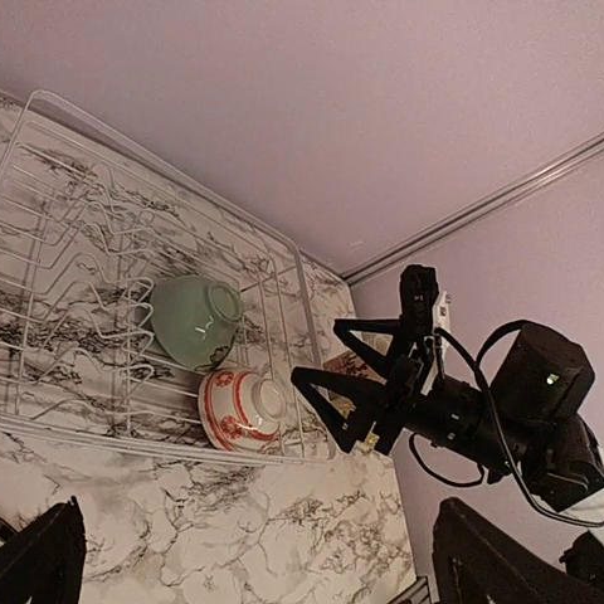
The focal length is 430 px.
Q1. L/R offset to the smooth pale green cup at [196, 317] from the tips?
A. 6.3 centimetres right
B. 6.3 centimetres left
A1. B. 6.3 centimetres left

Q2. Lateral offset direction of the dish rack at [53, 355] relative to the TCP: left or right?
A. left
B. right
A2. A. left

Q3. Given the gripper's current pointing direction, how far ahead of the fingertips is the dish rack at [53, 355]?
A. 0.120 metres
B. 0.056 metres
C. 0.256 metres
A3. C. 0.256 metres

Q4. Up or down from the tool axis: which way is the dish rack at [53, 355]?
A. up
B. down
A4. B. down

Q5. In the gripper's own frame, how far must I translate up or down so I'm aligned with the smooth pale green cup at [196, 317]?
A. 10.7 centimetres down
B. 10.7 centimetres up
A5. A. 10.7 centimetres down

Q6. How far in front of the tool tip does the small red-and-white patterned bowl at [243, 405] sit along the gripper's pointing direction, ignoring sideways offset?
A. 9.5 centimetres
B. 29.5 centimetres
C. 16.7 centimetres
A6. B. 29.5 centimetres

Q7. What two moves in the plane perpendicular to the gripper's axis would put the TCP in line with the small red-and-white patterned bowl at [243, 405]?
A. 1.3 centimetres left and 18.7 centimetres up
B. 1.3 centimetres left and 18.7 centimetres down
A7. B. 1.3 centimetres left and 18.7 centimetres down

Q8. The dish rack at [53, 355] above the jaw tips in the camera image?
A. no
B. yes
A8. B. yes

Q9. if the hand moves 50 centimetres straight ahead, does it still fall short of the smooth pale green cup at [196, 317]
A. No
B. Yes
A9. A. No

